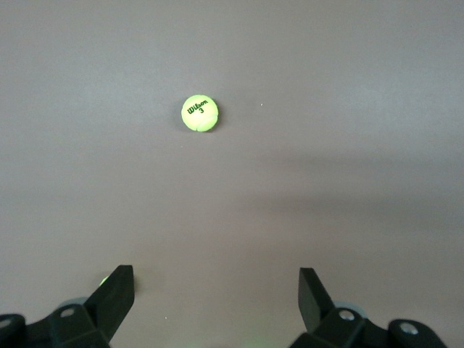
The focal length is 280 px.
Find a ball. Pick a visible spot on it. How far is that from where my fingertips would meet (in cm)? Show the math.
Where the fingertips would meet: at (216, 283), depth ≈ 16.4 cm
Ball: at (200, 113), depth ≈ 51.0 cm
Ahead = object depth - fingertip depth = 51.0 - 16.4 = 34.6 cm
Right of the fingertips ≈ -5.1 cm
Down from the fingertips ≈ -17.8 cm
Straight-line distance = √(ahead² + right² + down²) = √(34.6² + (-5.1)² + (-17.8)²) = 39.2 cm
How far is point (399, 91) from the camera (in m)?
0.56
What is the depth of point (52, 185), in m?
0.60
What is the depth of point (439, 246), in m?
0.63
